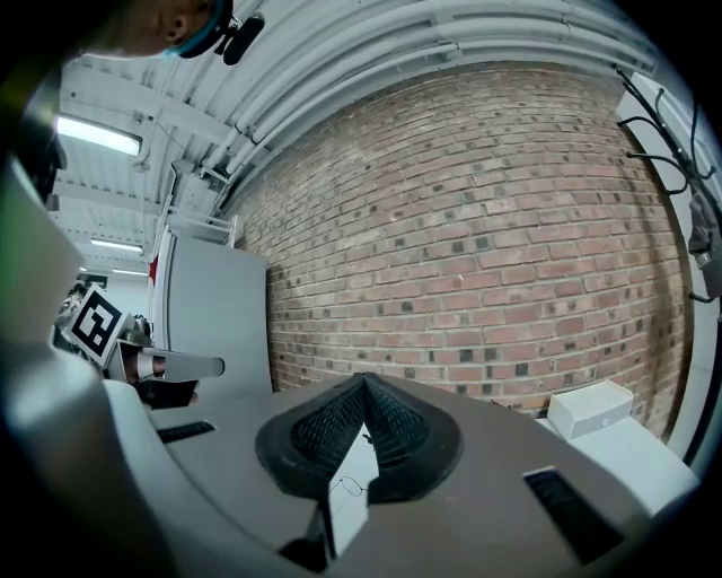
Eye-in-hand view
The camera's distance to point (340,297) comes out to 72.0 centimeters.
In the real scene, point (285,212) and point (266,181) are separated by 58.0 centimeters, point to point.
Seen from the camera, point (319,217) lies at a depth of 82.0 centimeters.
The camera is separated from point (266,181) by 118.2 centimeters.
Point (237,376) and point (434,211) differ in depth, and the closer of them is point (434,211).
In this image, the depth of point (373,355) is roughly 62.7 centimeters.
distance from point (340,297) to point (319,217) is roughly 43.7 centimeters
